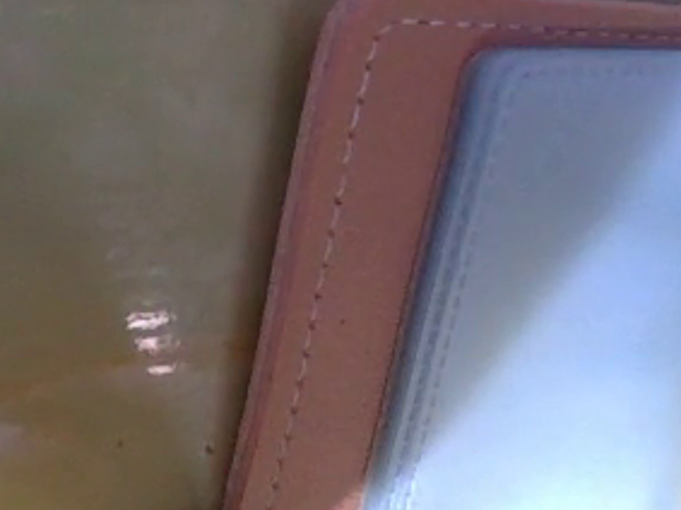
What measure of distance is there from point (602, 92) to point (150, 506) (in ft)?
0.19

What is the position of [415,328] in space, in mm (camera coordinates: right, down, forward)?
(7, 7, 92)

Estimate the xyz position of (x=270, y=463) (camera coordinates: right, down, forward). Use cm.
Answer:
(-0.7, 1.9, 8.9)

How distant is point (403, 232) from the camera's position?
8.8 centimetres

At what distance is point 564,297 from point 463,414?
0.053ft

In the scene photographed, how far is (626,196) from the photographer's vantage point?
0.10 metres

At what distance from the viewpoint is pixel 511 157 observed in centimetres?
9.0

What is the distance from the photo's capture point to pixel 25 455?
76 mm

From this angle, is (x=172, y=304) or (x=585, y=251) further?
(x=585, y=251)

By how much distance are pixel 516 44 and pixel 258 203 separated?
2.9 cm

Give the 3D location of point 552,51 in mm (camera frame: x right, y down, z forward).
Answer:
(19, -18, 89)

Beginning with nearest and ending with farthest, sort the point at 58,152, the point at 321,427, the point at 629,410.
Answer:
the point at 58,152, the point at 321,427, the point at 629,410

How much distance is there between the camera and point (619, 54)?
9.5cm

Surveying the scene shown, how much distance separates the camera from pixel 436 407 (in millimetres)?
97

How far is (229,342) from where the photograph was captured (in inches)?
3.38

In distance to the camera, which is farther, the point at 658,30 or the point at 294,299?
the point at 658,30

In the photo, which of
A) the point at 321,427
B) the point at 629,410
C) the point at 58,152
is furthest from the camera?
the point at 629,410

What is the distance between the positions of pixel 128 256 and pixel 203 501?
0.095 ft

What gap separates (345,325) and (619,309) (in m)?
0.04

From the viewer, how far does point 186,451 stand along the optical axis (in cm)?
8.7

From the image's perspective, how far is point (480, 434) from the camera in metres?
0.10

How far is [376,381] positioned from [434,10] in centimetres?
3.5

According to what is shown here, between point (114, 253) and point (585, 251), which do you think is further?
point (585, 251)
